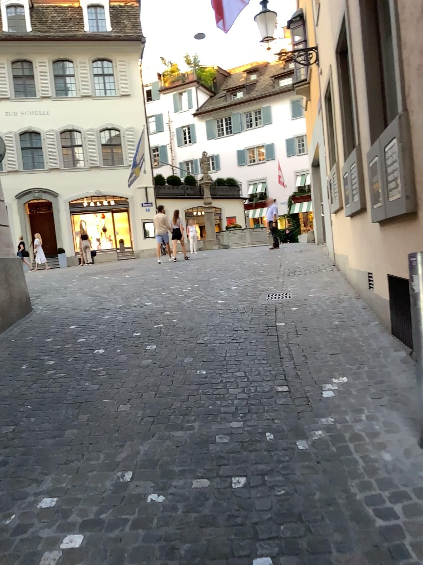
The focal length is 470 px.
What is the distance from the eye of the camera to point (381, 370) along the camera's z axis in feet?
12.2

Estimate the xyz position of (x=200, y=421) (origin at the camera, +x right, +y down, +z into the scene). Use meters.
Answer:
(-0.07, 0.98, 3.16)

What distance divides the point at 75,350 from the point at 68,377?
77cm

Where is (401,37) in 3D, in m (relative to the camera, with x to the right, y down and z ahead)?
(1.32, -1.66, 3.25)

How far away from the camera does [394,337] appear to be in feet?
14.9

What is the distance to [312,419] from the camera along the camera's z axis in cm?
306

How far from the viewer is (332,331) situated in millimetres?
4914

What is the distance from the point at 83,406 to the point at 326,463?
1.90 m

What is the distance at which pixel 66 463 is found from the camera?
9.06ft

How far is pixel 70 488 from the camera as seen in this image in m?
2.50

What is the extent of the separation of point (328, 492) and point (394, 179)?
243 centimetres

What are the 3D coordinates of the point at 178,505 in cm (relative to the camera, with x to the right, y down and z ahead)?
(-16, 111, 227)

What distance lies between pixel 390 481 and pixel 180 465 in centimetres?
110

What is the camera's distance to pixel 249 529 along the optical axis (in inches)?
81.5

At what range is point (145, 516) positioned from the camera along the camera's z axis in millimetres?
2207

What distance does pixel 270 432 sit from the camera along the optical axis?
9.63 feet

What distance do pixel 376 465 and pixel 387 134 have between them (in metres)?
2.49

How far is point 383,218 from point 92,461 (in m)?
3.03
